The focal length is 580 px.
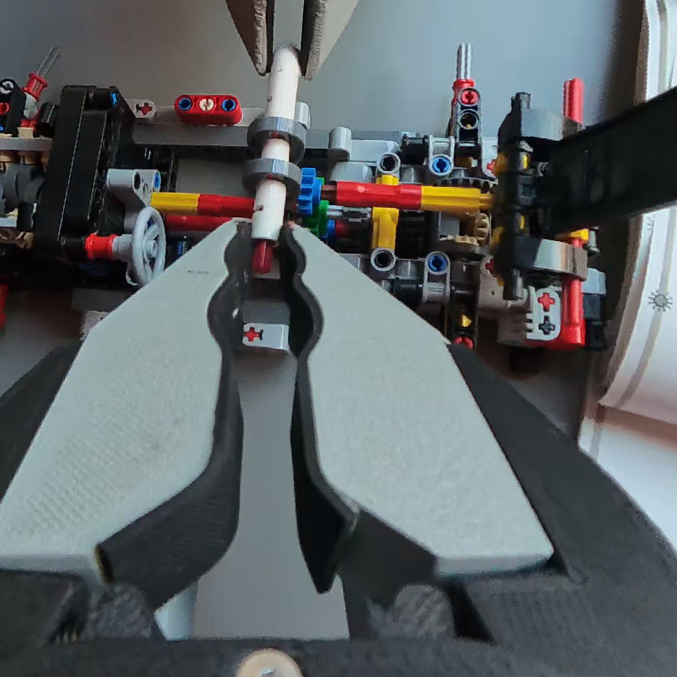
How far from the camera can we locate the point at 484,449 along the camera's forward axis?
8.2cm

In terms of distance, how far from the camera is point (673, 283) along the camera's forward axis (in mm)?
178

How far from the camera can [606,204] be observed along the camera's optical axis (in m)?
0.14

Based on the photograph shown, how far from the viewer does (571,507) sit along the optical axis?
76mm

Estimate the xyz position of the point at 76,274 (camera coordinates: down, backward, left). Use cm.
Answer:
(-2.2, -18.4, 8.9)

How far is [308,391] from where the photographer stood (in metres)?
0.09

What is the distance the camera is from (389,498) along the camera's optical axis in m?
0.07

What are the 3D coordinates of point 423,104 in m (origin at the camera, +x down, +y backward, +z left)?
(-0.089, -0.217, -0.030)

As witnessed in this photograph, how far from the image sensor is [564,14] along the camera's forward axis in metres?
0.22

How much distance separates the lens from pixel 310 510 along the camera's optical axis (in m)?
0.08

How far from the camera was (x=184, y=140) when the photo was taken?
0.20 m
